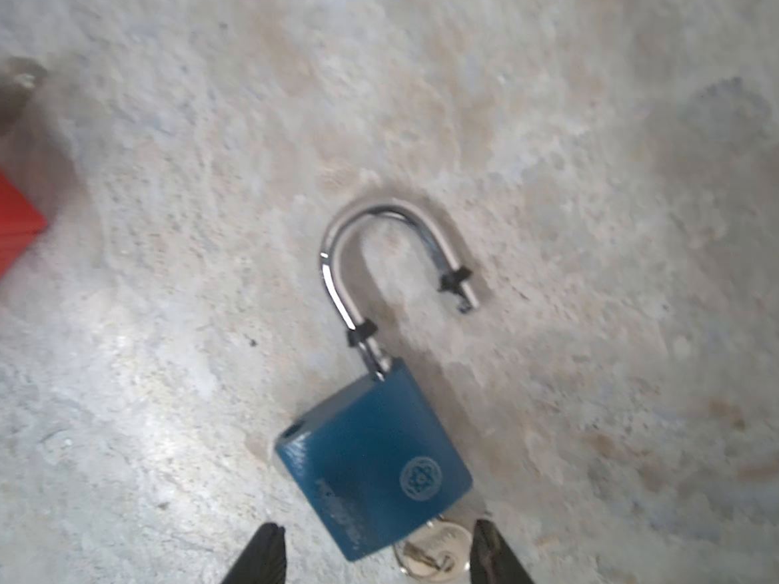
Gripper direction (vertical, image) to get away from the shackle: down.
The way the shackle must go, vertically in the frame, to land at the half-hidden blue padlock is down.
